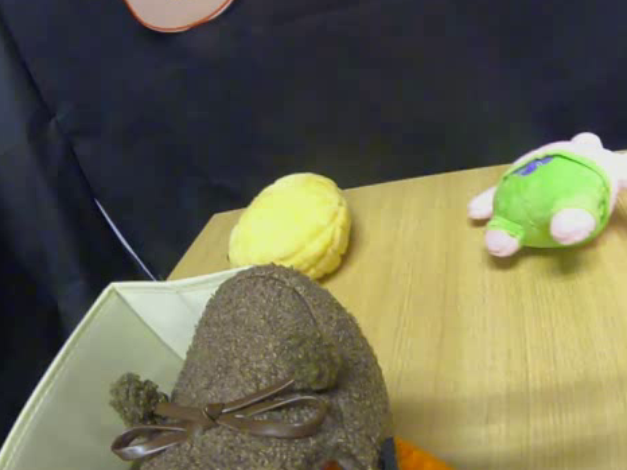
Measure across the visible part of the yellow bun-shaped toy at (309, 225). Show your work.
Physical size ≈ 13.6 cm
Edges: (242, 215), (352, 233)
Size in the image = √((352 − 242)² + (233 − 215)²) = 111 px
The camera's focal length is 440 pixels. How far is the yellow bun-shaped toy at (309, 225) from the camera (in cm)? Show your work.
Distance = focal length × physical size / size in the image = 440 × 13.6 / 111 = 53.9 cm
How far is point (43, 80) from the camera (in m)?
0.698
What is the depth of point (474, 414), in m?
0.340
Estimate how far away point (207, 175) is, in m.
0.864
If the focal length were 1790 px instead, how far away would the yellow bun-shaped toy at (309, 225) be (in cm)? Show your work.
Distance = focal length × physical size / size in the image = 1790 × 13.6 / 111 = 219.3 cm
